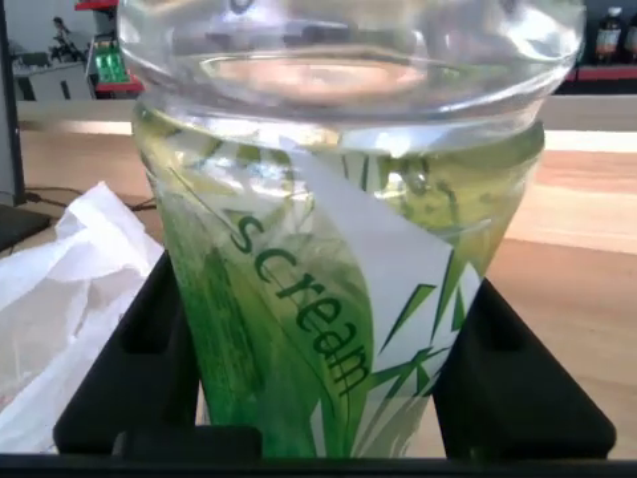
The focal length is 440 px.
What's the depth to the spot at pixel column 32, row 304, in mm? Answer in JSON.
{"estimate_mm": 440}
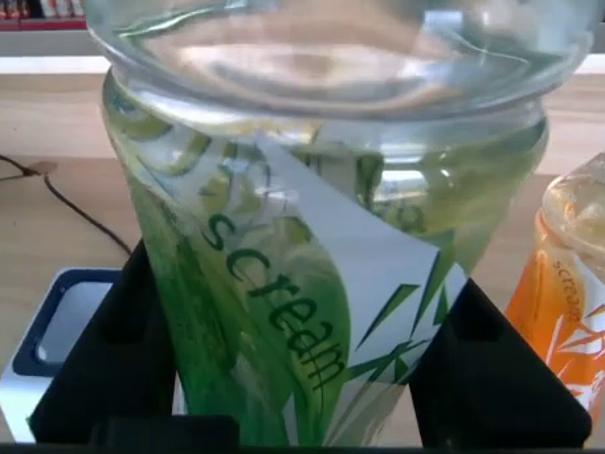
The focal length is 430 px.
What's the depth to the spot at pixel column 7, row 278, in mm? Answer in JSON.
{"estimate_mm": 393}
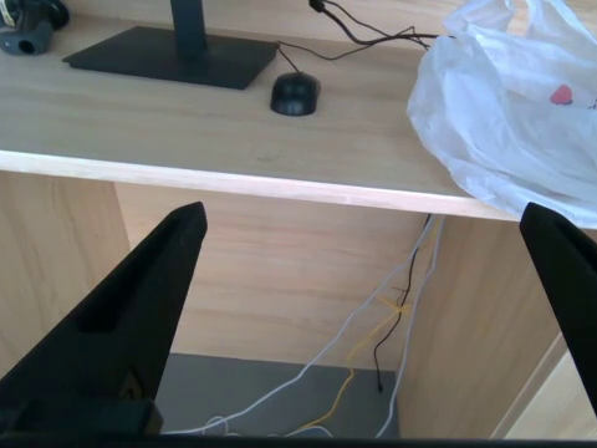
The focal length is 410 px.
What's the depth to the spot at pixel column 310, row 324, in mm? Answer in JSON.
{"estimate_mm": 1094}
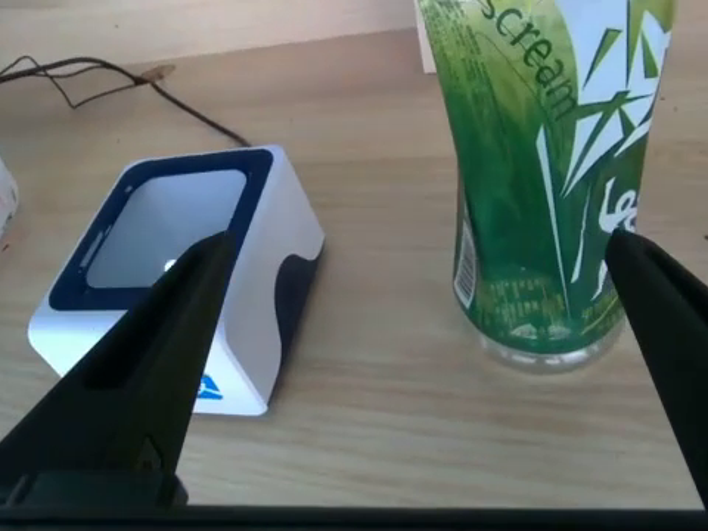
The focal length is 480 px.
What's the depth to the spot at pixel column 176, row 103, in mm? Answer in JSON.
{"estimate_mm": 466}
